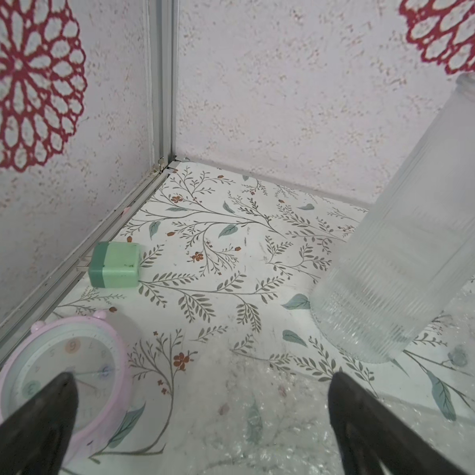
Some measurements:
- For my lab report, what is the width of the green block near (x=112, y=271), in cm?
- about 4.4 cm
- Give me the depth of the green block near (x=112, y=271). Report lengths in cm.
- about 24.7 cm
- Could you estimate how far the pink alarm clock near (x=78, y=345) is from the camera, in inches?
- about 7.8 in
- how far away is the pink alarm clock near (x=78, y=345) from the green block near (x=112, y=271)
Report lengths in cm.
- about 6.7 cm
